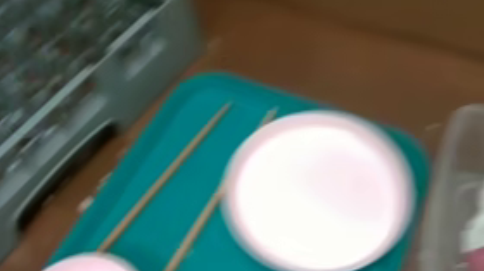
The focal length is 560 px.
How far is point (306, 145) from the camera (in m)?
0.61
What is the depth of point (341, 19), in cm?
73.6
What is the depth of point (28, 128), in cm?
52.3
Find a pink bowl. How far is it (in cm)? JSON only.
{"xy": [318, 180], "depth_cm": 58.3}
